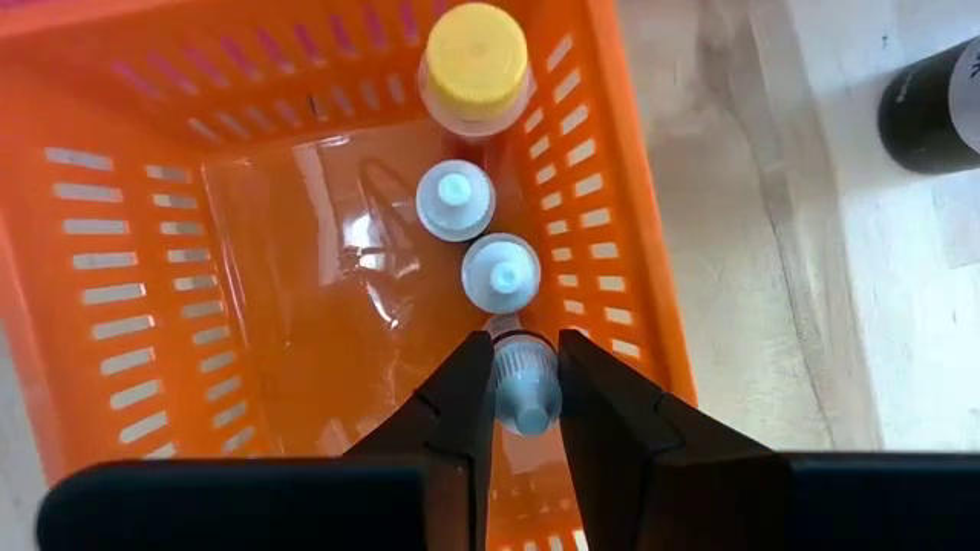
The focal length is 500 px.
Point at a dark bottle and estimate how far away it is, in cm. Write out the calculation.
Pixel: (930, 100)
Edge pixels: (929, 58), (929, 172)
Span in pixels = 172 − 58 = 114 px
Physical span ≈ 3.1 cm
Distance from the camera = focal length × physical span / span in pixels = 500 × 3.1 / 114 = 13.6 cm
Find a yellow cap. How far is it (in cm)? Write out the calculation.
Pixel: (478, 46)
Edge pixels: (426, 61), (527, 61)
Span in pixels = 527 − 426 = 101 px
Physical span ≈ 1.6 cm
Distance from the camera = focal length × physical span / span in pixels = 500 × 1.6 / 101 = 7.9 cm
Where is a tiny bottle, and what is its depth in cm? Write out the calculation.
Pixel: (501, 267)
Edge pixels: (500, 233), (500, 312)
Span in pixels = 312 − 233 = 79 px
Physical span ≈ 1.6 cm
Distance from the camera = focal length × physical span / span in pixels = 500 × 1.6 / 79 = 10.1 cm
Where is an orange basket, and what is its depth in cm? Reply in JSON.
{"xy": [236, 311], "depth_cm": 13.7}
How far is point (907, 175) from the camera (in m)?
0.149
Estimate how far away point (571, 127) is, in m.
0.103
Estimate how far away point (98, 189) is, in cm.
10.1
